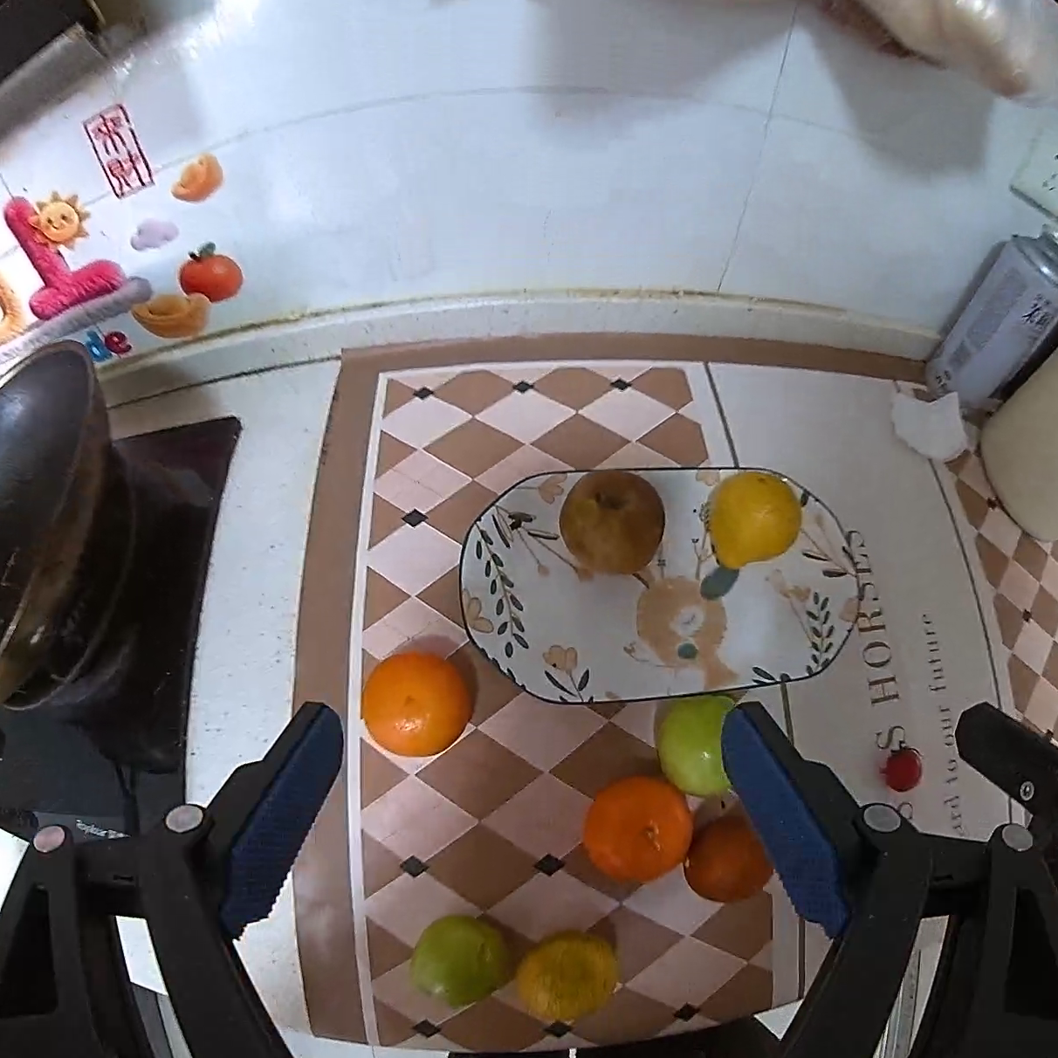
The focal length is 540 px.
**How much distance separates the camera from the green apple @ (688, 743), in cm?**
About 27.8cm

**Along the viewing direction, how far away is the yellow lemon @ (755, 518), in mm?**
About 317mm

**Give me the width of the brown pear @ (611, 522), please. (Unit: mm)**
About 65mm

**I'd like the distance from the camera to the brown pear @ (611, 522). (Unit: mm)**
About 314mm

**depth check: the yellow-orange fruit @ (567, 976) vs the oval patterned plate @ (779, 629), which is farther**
The oval patterned plate

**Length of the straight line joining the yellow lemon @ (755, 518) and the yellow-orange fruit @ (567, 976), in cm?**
About 29.3cm

